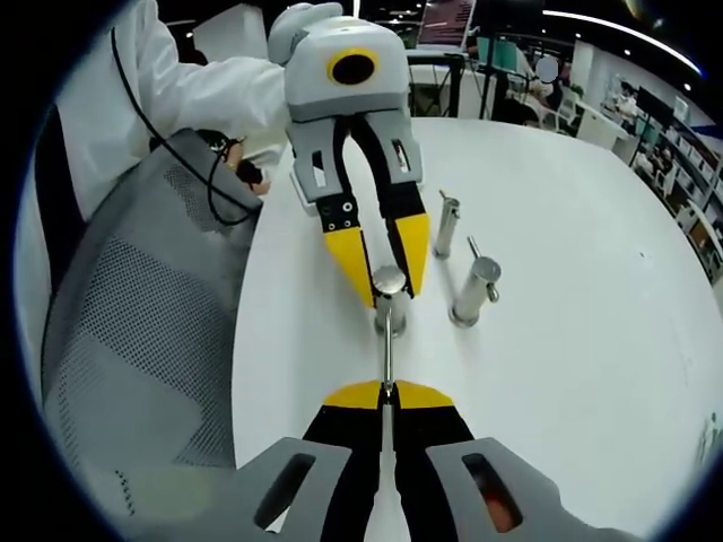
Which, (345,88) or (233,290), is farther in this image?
(233,290)

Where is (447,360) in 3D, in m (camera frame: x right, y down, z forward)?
(0.055, 0.062, 0.170)

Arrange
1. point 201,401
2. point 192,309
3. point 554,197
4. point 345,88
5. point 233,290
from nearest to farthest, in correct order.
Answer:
1. point 345,88
2. point 201,401
3. point 192,309
4. point 233,290
5. point 554,197

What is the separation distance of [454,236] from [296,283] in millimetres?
166

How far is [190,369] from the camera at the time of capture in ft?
0.55

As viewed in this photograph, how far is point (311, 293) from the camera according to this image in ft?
0.70

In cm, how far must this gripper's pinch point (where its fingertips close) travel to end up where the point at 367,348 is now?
5.7

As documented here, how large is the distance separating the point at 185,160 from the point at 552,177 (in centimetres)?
56.1

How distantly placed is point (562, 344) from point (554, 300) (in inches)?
1.83

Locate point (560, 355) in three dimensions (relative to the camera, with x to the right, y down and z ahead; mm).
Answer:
(162, 67, 159)

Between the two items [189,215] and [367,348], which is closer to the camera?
[367,348]

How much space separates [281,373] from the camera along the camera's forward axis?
17.1cm

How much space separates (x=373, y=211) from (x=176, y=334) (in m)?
0.25

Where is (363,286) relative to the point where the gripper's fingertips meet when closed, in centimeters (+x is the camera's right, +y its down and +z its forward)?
(-1.1, -5.8, 0.7)

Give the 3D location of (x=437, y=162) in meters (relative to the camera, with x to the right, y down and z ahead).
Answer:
(0.097, -0.181, 0.338)

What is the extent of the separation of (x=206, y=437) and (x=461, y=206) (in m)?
0.37

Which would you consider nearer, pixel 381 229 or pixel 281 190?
pixel 381 229

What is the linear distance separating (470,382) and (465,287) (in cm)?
7.1

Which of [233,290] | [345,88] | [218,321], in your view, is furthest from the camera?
[233,290]

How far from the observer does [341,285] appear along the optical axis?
0.22m

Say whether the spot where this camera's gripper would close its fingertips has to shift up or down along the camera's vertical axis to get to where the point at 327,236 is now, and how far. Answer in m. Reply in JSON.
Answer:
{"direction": "up", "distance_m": 0.085}

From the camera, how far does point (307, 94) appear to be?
0.336ft

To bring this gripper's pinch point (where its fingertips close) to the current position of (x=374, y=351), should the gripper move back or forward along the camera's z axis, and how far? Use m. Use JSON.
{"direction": "forward", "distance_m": 0.053}

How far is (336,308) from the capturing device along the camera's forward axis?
20.2 cm

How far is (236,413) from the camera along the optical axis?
14.9cm

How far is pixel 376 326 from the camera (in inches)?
7.49

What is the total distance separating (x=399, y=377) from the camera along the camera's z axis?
0.542 feet
